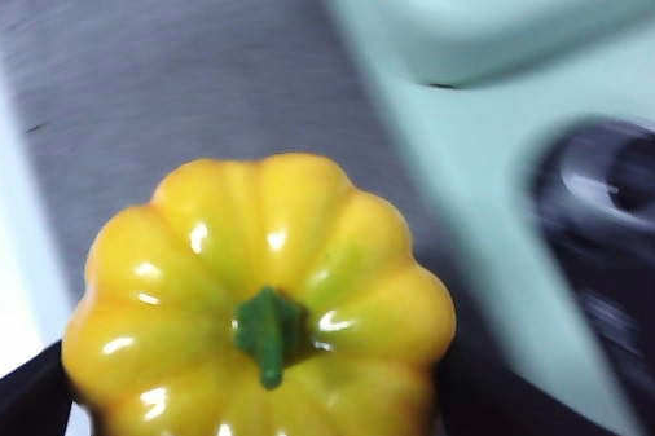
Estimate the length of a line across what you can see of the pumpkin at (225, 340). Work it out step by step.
Actual size ≈ 7.4 cm
Edge pixels: (64, 340), (449, 340)
Apparent size = 449 - 64 = 385 px
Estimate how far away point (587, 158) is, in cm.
16.3
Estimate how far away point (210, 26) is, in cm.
27.5
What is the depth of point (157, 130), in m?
0.265
